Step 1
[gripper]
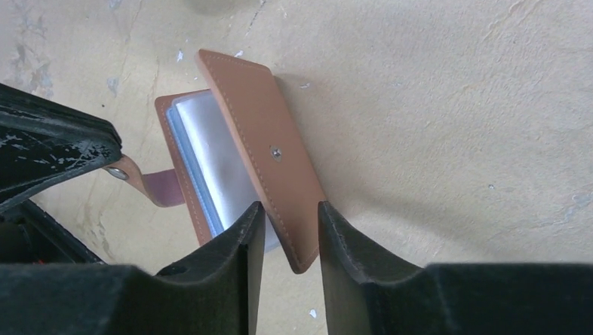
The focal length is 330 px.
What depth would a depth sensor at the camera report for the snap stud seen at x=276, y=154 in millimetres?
I'd say 162 millimetres.
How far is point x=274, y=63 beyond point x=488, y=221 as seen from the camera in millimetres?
The gap is 44 millimetres.
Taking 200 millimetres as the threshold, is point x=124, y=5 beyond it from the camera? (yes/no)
Yes.
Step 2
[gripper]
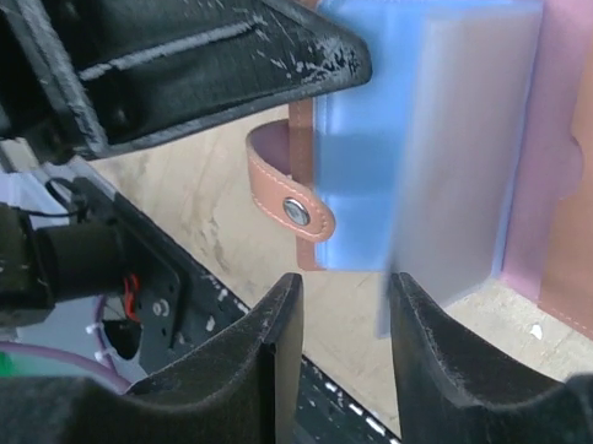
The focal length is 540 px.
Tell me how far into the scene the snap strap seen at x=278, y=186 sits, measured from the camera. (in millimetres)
Estimated at 162 millimetres.
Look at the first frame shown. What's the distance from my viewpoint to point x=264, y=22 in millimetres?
I'd say 211 millimetres.
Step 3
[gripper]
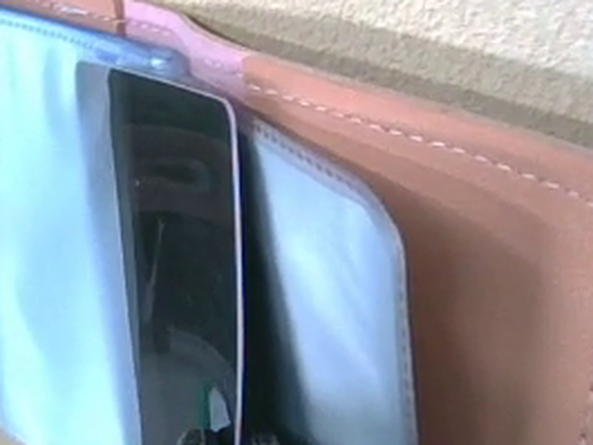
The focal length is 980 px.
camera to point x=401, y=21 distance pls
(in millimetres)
It's about 118 millimetres away.
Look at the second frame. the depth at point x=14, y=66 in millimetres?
It's 149 millimetres away.
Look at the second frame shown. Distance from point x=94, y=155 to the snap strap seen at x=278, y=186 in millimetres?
It's about 54 millimetres.
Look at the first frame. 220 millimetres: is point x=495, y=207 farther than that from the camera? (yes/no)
No.
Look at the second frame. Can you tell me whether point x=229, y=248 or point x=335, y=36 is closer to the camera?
Looks like point x=335, y=36.
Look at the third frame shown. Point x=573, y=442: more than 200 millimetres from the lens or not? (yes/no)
No.
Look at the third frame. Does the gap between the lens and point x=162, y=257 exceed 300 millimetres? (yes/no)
No.
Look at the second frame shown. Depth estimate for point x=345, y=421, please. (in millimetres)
Somewhere near 306 millimetres.
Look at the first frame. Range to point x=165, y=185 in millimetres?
The depth is 179 millimetres.
